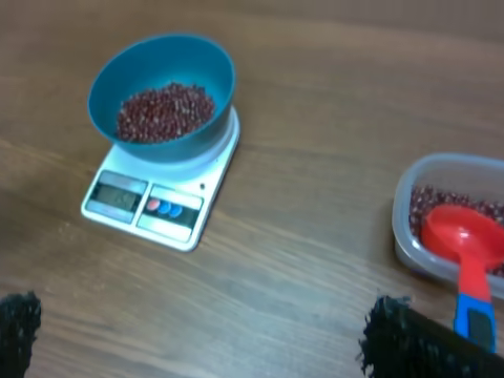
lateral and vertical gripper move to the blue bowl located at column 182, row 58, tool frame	Left: 1.3 inches, up: 1.6 inches.
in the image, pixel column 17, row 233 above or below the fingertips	Above.
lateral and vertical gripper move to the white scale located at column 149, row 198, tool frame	Left: 2.7 inches, down: 4.3 inches.
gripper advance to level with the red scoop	7.5 inches.
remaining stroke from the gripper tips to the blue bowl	15.4 inches.
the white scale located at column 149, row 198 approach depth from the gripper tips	11.3 inches.
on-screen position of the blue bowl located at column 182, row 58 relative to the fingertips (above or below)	Above.
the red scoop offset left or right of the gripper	Right: 9.2 inches.
